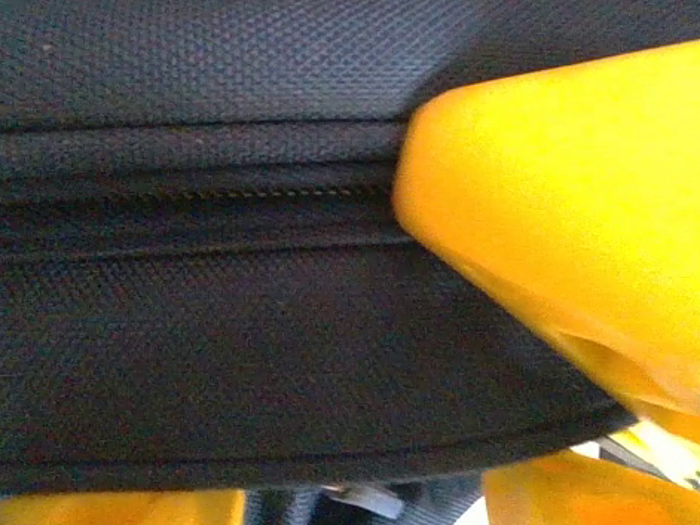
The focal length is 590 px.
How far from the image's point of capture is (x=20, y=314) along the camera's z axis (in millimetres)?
70

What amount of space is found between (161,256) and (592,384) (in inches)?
2.36

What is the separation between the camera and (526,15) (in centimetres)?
7.7

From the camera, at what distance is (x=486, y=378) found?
78mm

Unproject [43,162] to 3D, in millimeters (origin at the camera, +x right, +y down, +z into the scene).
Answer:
(-33, -11, 64)

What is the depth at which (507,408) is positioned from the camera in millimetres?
78

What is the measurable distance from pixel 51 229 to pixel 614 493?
7.4 cm

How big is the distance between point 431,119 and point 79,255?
4.4 centimetres

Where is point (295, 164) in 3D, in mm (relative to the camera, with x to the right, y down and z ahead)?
(-7, -12, 70)

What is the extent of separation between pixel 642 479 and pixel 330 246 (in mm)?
49

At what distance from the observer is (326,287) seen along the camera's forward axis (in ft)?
0.245

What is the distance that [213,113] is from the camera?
0.215 feet

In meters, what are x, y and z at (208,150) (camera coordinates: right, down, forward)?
(-0.016, -0.013, 0.066)

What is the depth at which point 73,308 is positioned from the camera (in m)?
0.070

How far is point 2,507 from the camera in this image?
2.67 inches

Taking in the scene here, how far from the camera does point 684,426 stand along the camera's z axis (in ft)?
0.211

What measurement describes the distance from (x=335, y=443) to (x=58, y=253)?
4.0cm

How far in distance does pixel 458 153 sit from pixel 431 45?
20 mm
